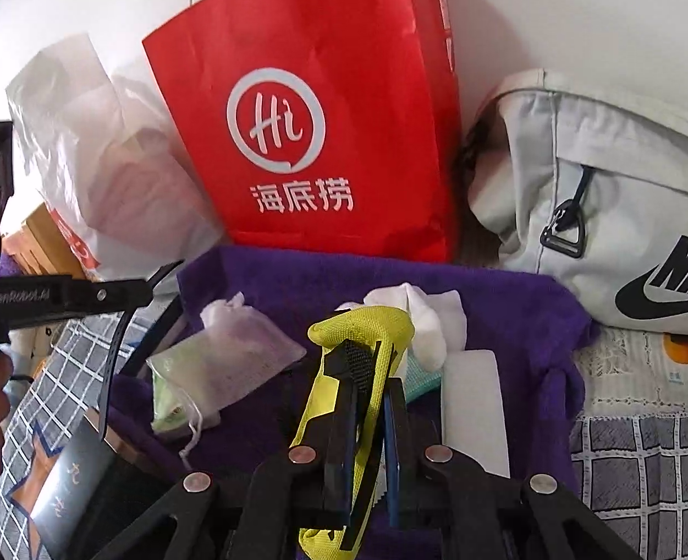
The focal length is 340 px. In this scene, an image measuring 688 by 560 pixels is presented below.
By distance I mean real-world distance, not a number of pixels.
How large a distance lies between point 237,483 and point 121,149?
0.35m

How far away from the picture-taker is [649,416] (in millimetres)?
143

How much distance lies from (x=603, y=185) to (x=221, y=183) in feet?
1.00

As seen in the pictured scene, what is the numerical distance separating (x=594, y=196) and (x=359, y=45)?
0.17 m

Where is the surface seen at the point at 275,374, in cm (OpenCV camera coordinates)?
(-5.0, 6.7, 23.3)

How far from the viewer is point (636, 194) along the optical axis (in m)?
0.15

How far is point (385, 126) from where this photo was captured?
0.665ft

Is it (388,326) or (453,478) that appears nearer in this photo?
(453,478)

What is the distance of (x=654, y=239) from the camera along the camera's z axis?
148mm

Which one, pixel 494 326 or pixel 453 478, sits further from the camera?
pixel 494 326

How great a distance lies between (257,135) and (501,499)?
262 mm

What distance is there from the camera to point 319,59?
0.600 ft

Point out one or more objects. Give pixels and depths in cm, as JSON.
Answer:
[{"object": "white foam block", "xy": [473, 412], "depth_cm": 14.6}, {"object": "rumpled purple towel", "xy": [501, 302], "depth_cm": 22.1}, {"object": "pale grey Nike waist bag", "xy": [649, 202], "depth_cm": 14.3}, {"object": "white drawstring sachet", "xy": [237, 340], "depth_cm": 26.2}]

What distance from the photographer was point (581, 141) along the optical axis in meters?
0.16

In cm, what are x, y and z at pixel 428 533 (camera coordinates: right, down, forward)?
(4.3, 13.6, 14.2)

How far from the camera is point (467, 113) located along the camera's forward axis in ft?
0.87

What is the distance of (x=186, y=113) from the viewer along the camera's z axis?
24.8 cm

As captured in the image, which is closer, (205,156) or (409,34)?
(409,34)
